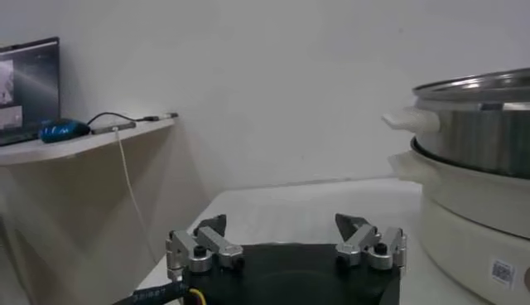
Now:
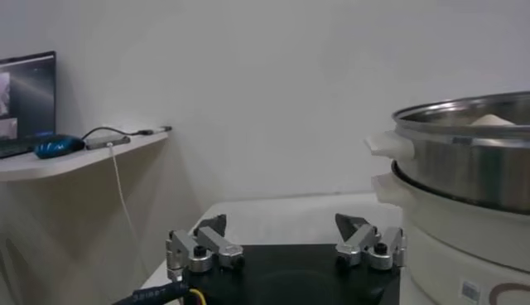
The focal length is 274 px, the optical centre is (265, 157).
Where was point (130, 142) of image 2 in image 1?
[136, 128]
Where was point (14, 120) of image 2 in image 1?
[19, 108]
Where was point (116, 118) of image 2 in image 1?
[121, 106]
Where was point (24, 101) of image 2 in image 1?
[28, 89]
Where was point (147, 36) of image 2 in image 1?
[152, 20]
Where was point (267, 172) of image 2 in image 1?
[275, 159]
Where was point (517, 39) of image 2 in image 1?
out of view
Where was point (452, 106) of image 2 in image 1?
[477, 82]
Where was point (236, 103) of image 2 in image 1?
[243, 87]
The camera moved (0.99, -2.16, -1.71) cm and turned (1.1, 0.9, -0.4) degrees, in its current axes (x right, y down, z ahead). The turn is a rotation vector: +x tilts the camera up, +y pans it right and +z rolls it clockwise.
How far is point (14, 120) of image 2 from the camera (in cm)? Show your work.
Same point in image 1: (19, 108)
Lens distortion: small
Without the rotation = (19, 108) rotated by (-1.1, -0.9, 0.4) degrees = (12, 111)
Disparity in y = 111 - 120 = -9 px, too small to triangulate
Depth: about 75.2 cm
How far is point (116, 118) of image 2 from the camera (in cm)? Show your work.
Same point in image 1: (121, 106)
Lens distortion: small
Without the rotation = (121, 106) rotated by (-1.1, -0.9, 0.4) degrees = (116, 110)
Disparity in y = 110 - 118 = -8 px, too small to triangulate
Depth: about 76.3 cm
